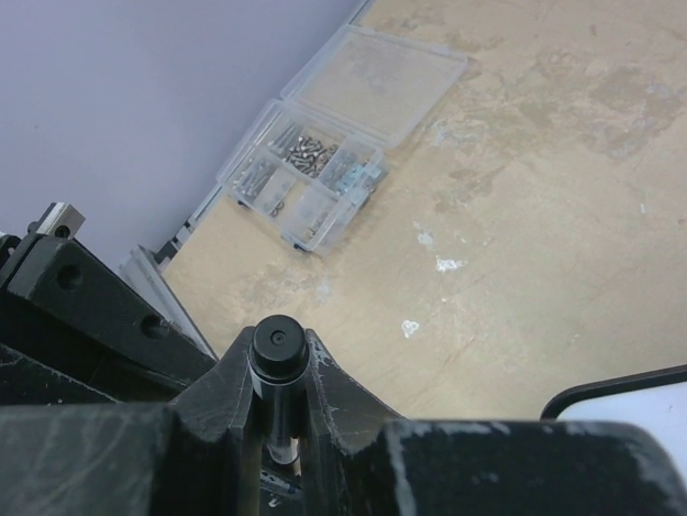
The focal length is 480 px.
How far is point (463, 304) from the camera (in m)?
0.436
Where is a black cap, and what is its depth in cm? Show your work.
Position in the image: (277, 346)
Edge pixels: (279, 315), (279, 381)
Apparent size = 381 - 315 = 66 px
Physical size ≈ 1.4 cm
Depth = focal length · physical size / apparent size = 480 · 1.4 / 66 = 10.2 cm
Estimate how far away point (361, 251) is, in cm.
51.6
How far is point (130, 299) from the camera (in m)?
0.157
